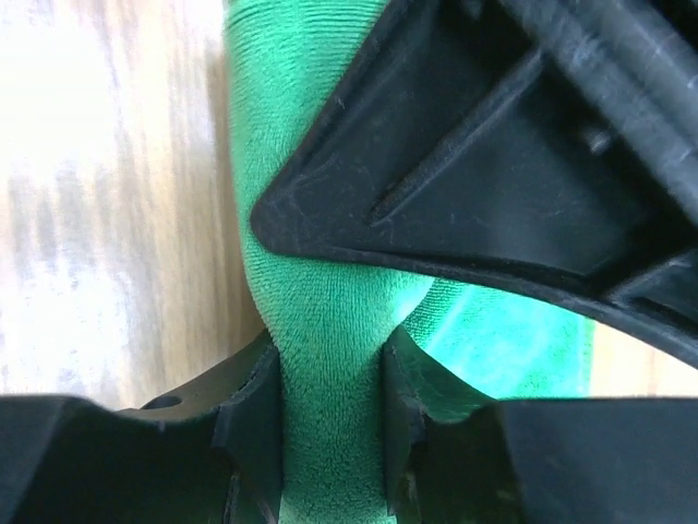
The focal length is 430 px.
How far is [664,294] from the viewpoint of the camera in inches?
2.89

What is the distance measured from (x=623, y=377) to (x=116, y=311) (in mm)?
246

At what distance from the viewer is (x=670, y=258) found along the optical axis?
72mm

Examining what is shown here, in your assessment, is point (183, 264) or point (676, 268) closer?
point (676, 268)

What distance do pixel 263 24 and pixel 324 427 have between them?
0.338 ft

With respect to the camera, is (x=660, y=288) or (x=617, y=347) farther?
(x=617, y=347)

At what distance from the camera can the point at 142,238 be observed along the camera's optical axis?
0.139 meters

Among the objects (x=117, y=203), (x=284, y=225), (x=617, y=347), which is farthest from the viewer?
(x=617, y=347)

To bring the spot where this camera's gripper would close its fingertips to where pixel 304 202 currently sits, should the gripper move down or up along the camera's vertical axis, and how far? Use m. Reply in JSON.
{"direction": "up", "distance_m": 0.034}

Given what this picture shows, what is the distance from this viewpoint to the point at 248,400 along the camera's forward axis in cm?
7.5

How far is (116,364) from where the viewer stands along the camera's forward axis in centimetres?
14.3

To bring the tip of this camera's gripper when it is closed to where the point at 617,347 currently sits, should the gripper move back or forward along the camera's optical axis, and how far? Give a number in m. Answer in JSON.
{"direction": "forward", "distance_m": 0.076}

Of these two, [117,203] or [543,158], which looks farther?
[117,203]

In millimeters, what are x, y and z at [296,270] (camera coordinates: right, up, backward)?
(-14, -1, -110)

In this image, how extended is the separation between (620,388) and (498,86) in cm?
22.0

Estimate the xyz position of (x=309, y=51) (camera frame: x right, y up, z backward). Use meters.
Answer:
(-0.010, 0.053, -0.107)

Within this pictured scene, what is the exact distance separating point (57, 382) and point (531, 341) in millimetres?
180

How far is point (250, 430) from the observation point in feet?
0.238

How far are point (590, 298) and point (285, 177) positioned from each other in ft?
0.230

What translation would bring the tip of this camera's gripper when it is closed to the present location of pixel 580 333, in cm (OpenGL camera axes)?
(11.1, -1.2, -4.8)

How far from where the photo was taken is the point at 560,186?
0.080 meters

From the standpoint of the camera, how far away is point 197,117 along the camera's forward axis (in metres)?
0.138

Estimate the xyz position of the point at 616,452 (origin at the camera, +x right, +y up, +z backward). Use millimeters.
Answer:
(19, -14, -31)

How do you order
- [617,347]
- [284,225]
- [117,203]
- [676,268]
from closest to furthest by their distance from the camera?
[676,268] → [284,225] → [117,203] → [617,347]

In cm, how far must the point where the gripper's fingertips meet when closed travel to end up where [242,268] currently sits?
3.8

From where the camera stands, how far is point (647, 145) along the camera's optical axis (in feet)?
0.206

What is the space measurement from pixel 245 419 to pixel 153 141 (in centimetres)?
10.1
